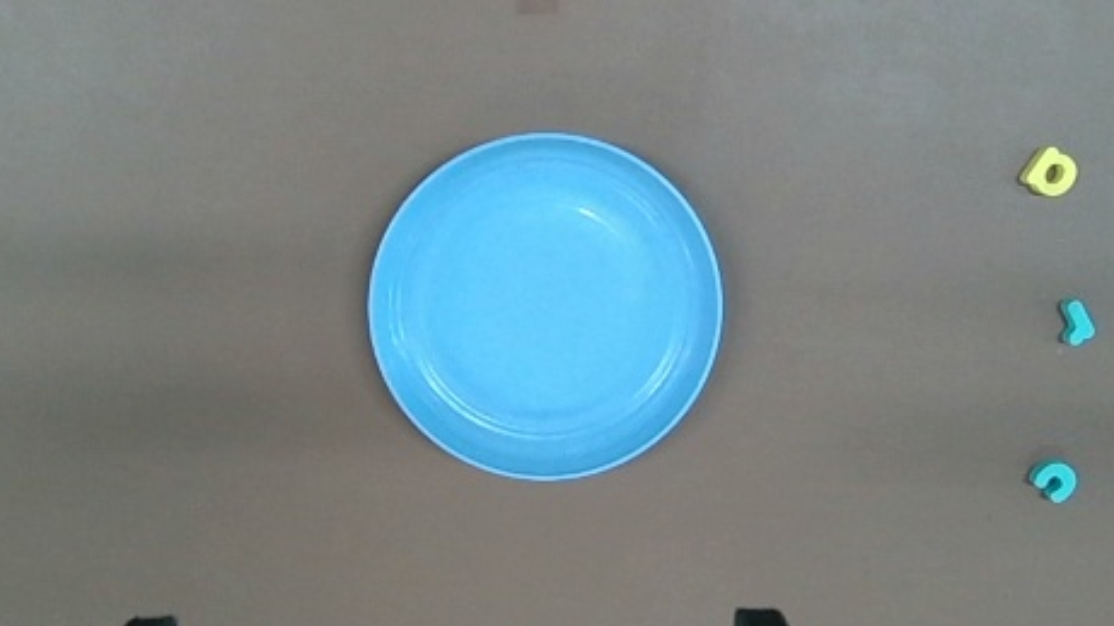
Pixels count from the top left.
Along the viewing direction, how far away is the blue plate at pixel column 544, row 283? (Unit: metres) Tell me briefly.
Measured from the camera, the blue plate at pixel column 544, row 283 is 0.543 m away.
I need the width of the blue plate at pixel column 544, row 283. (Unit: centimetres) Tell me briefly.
Edge to edge, the blue plate at pixel column 544, row 283 spans 19.8 cm.
